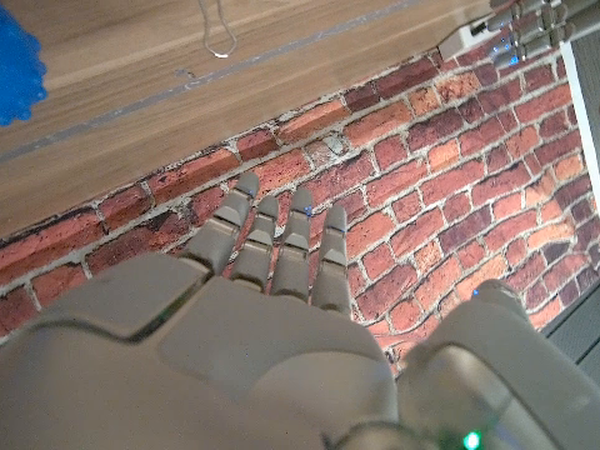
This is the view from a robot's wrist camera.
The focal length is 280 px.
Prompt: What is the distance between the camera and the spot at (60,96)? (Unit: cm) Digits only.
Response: 24.4

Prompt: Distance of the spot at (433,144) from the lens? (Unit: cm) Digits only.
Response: 69.9

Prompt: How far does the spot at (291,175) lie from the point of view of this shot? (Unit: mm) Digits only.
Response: 602

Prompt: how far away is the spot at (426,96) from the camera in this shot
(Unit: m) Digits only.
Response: 0.709

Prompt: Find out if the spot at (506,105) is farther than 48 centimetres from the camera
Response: yes

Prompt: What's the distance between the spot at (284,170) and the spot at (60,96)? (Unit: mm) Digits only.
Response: 392

